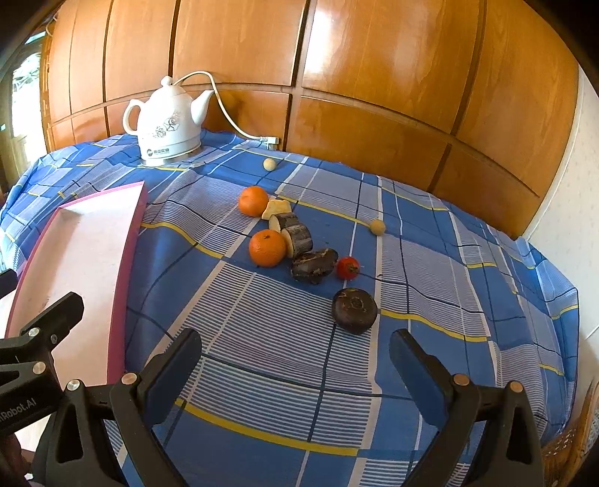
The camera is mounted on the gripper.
Input: Measure the straight-line distance from the dark round fruit seen at x=354, y=309 to the dark chunk seen at x=313, y=265. Tell me briefly.
Output: 2.2 inches or so.
Input: How far off is the dark chunk seen at x=313, y=265 from whoever took this picture? Tell me briefly.
Output: 8.5 inches, roughly.
Input: How far back from the lens is the dark round fruit seen at x=354, y=309? Tell me briefly.
Output: That's 7.9 inches.
Input: From point x=166, y=249, how far is the small red fruit seen at x=347, y=268? Tell me briefly.
Output: Roughly 7.8 inches.
